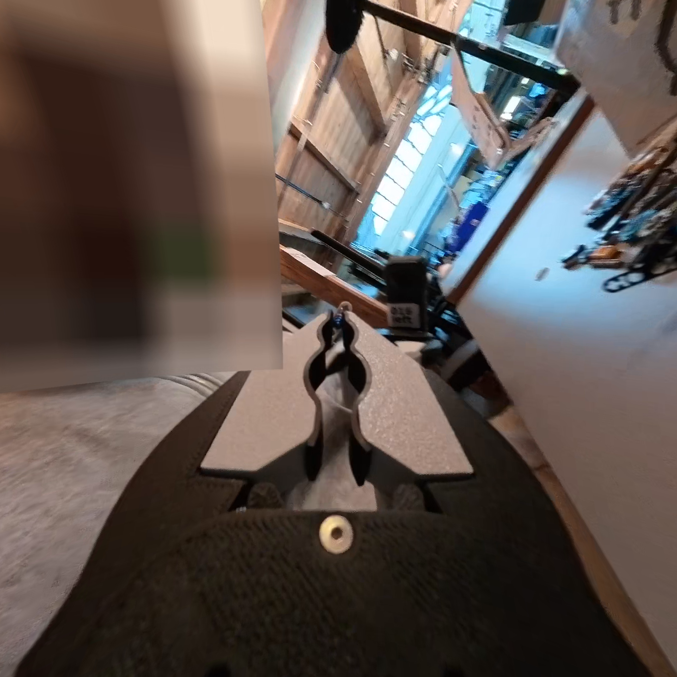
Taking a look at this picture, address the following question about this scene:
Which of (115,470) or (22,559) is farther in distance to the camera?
(115,470)

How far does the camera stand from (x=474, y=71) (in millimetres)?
4519

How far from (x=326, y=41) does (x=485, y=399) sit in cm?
444.8

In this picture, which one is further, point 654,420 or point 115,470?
point 115,470

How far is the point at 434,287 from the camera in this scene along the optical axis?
1.903 metres

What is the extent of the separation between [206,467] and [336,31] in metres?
2.124

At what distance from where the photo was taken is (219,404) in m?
0.081

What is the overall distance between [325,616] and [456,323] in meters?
1.043

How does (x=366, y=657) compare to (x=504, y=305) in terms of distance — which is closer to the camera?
(x=366, y=657)

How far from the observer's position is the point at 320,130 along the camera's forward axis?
4.340m

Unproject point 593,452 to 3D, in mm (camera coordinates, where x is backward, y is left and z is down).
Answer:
(-124, -112, 50)

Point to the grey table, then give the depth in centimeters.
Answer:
(549, 329), 22.7 centimeters

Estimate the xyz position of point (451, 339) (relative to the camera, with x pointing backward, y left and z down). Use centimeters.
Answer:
(-105.0, -41.9, 0.2)

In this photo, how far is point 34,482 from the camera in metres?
0.138

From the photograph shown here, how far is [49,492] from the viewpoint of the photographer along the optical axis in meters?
0.137

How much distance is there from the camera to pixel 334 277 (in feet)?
7.217

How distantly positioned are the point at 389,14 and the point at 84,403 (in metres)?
2.056

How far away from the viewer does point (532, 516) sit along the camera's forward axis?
0.185ft

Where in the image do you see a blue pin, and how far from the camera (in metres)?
(339, 318), 0.130 metres
